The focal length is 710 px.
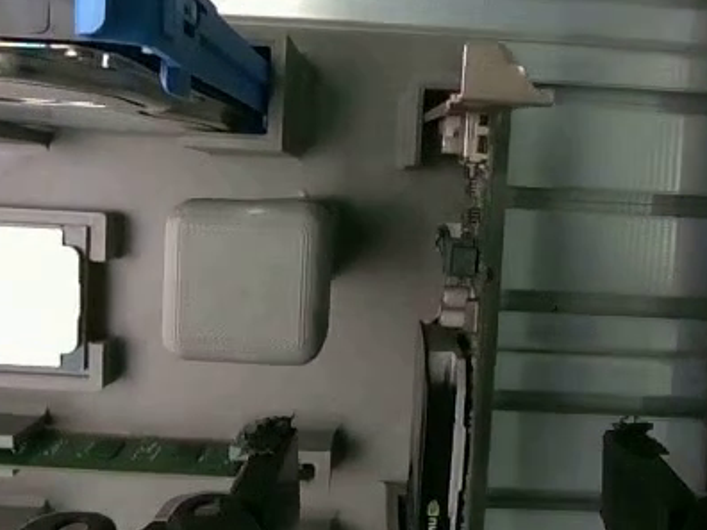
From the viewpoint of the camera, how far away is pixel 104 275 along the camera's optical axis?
0.893ft

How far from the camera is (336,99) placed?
10.29 inches

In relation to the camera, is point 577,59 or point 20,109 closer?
point 20,109

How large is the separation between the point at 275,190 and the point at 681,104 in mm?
157

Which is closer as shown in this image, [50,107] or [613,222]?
[50,107]

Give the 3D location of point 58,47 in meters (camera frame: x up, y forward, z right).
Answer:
(0.035, 0.116, -0.048)

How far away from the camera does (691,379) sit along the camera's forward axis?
0.27 m

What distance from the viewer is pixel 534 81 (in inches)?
10.19

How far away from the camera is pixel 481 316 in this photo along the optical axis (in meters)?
0.19

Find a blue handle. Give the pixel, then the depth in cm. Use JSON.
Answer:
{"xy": [152, 18], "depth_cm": 11.5}

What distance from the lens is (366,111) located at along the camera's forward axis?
0.26 meters

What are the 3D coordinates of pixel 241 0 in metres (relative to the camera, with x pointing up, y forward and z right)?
(0.100, 0.264, -0.042)

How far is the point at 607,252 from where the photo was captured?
0.866 ft

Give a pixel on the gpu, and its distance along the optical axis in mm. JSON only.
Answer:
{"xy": [457, 277], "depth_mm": 202}

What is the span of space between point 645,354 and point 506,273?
6.3cm

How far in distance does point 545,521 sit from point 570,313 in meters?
0.09

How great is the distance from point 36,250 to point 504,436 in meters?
0.19

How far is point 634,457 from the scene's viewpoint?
0.13m

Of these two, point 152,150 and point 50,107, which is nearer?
point 50,107
